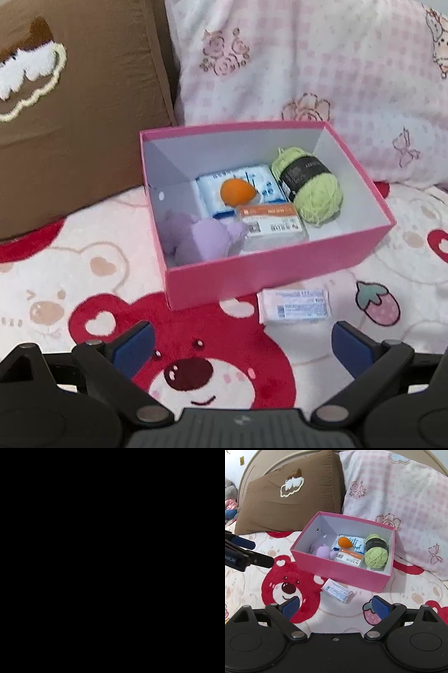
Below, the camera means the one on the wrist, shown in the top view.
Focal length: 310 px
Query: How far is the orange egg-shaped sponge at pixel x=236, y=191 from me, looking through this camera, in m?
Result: approximately 0.408 metres
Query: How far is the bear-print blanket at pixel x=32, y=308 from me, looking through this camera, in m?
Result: approximately 0.325 metres
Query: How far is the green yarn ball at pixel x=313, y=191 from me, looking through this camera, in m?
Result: approximately 0.417 metres
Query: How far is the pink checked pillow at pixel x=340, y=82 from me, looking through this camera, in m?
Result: approximately 0.420 metres
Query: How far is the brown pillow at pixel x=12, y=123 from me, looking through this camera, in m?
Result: approximately 0.293 metres
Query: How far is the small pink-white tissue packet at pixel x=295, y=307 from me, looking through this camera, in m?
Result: approximately 0.367 metres
